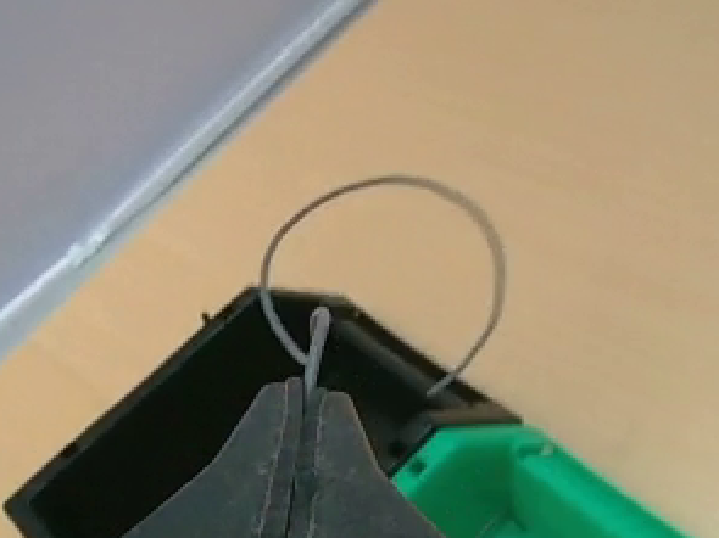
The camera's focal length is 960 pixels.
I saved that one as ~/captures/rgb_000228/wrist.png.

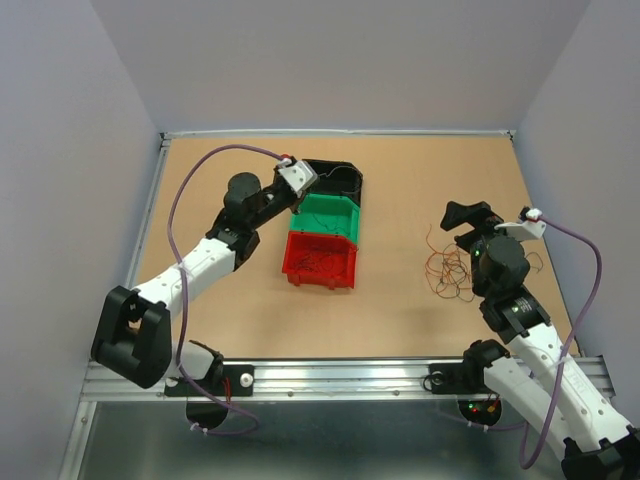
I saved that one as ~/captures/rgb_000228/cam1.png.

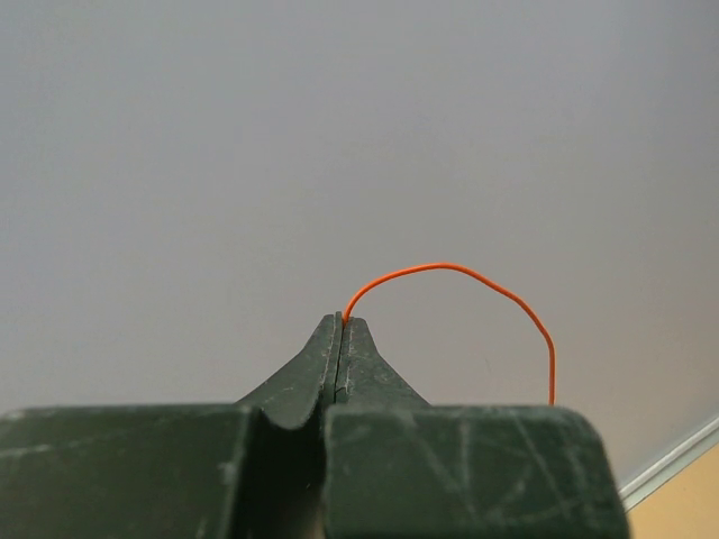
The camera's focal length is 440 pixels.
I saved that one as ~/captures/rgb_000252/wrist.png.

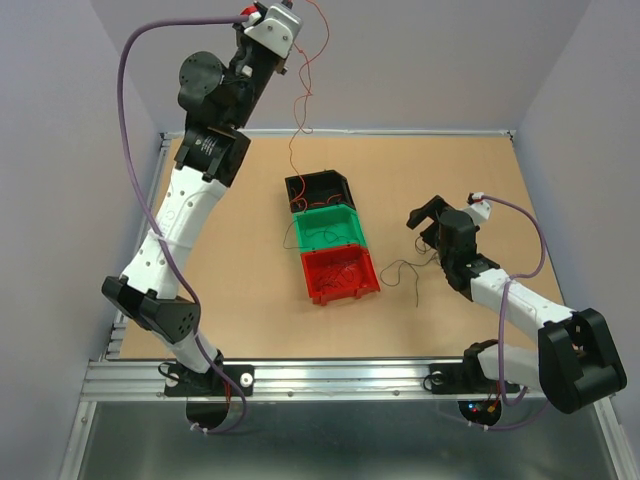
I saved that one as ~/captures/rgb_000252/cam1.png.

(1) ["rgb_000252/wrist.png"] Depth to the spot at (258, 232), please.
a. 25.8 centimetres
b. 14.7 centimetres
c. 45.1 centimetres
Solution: c
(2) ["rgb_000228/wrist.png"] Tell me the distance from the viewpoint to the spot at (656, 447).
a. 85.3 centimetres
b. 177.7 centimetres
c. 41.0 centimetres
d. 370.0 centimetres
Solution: c
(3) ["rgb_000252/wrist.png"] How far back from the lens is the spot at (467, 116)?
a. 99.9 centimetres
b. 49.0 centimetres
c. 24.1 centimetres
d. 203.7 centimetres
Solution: b
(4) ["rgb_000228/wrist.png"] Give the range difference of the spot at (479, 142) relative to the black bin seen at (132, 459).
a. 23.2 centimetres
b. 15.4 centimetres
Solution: b
